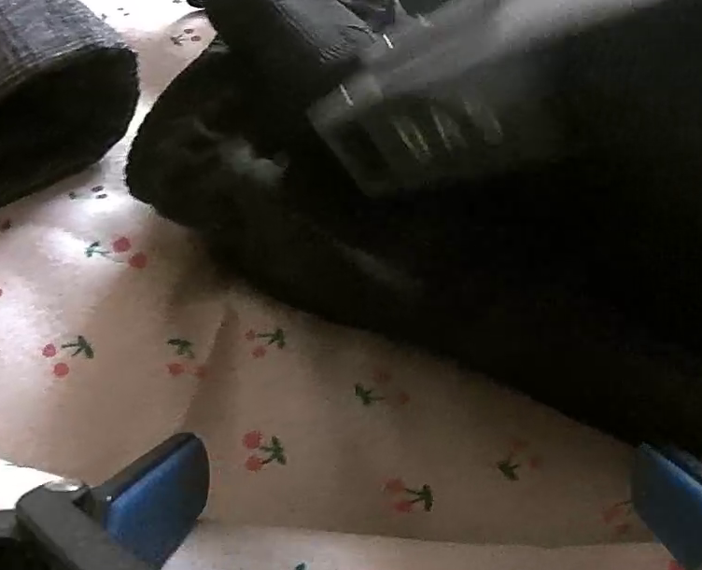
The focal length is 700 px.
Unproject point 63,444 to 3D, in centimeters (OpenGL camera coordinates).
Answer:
(-6.6, -3.6, -14.6)

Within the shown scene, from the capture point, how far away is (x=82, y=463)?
0.144 m

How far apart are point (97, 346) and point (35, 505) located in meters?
0.082

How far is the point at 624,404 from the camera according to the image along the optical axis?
165 mm

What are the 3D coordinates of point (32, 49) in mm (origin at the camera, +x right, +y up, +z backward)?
(-93, 66, -177)

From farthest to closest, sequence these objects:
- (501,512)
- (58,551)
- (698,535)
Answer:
(501,512) → (698,535) → (58,551)

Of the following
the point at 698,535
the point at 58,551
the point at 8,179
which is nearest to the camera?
the point at 58,551

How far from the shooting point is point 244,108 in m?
0.179

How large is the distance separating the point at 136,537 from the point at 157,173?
0.097 m

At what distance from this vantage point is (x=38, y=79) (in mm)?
180

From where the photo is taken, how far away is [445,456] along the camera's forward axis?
0.166m

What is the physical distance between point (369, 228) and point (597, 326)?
61 mm

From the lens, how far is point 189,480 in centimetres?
12.5

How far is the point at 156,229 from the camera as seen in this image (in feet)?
0.633

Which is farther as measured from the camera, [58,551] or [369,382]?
[369,382]

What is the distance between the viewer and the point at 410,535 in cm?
15.3

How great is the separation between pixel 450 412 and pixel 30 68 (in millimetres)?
148

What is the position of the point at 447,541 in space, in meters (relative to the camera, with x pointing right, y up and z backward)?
(0.020, -0.056, -0.144)

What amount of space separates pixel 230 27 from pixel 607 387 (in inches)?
5.49

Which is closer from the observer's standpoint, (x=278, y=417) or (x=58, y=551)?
(x=58, y=551)

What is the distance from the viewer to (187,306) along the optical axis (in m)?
0.178

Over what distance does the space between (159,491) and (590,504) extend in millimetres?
107

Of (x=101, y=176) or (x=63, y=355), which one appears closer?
(x=63, y=355)
